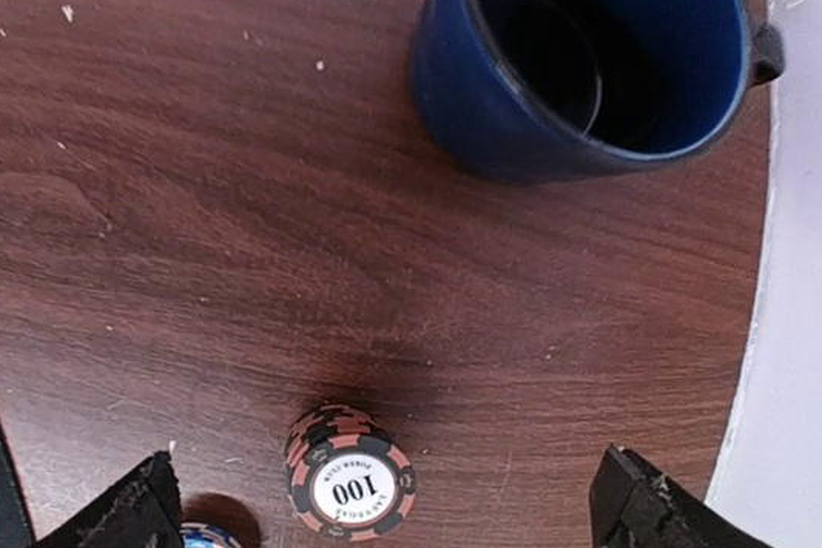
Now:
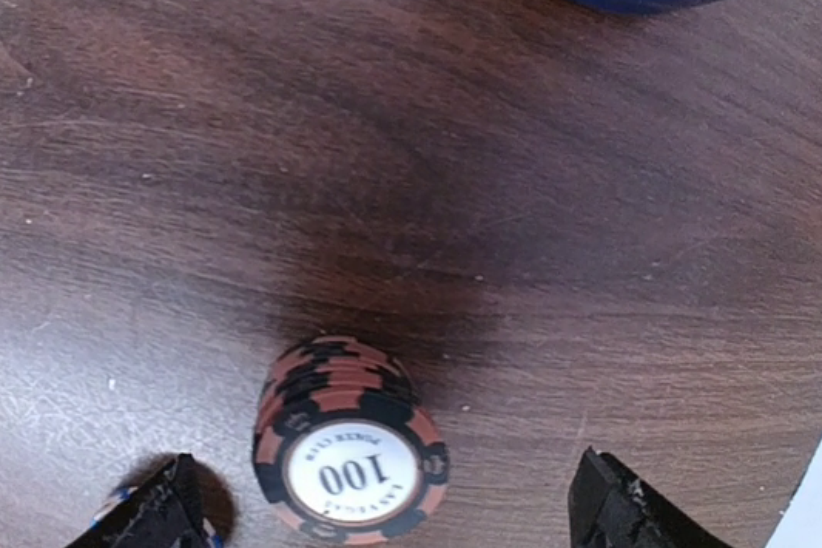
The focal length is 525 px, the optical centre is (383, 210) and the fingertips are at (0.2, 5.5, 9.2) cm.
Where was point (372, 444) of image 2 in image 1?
[366, 468]
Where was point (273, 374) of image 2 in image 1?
[295, 430]
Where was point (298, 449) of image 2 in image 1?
[319, 474]
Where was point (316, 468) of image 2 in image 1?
[331, 486]
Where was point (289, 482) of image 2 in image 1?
[313, 497]
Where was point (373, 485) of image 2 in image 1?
[368, 496]
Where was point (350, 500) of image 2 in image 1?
[353, 508]
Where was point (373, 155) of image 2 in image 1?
[357, 286]
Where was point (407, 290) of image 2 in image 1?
[382, 373]
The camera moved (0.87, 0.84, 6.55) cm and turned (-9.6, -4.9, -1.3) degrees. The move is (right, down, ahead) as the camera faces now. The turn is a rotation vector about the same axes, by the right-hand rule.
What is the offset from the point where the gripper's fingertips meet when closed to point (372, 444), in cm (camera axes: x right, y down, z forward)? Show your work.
Match in image 1: (366, 468)
Lens distortion: too large to triangulate
Depth ≈ 9.6 cm
Right of the camera ≈ -0.2 cm
Down from the camera ≈ 4.6 cm
From the fingertips = (right, down, depth) - fingertips = (-0.2, 4.6, 9.6) - (0.2, 5.5, 9.2) = (-0.4, -0.9, 0.4) cm
Between the fingers? maybe
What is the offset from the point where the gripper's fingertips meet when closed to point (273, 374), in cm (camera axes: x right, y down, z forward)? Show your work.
Match in image 1: (295, 430)
Lens distortion: noticeable, but triangulation still works here
Corrected for the turn = (295, 430) rotated by (9.6, 4.9, 1.3) degrees = (340, 329)
Shift in x = 340 - 273 = 67 px
Pixels from centre = 340 - 383 = -43 px
Depth = (focal length × move right - pixels from centre × move ahead) / shift = (525 × 0.87 - (-43) × 6.55) / 67 = (456.75 - (-281.65)) / 67 = 738.4 / 67 = 11.0 cm
Right of the camera ≈ -2.4 cm
Down from the camera ≈ 3.6 cm
From the fingertips = (right, down, depth) - fingertips = (-2.4, 3.6, 11.0) - (0.2, 5.5, 9.2) = (-2.6, -1.9, 1.8) cm
Between the fingers? no
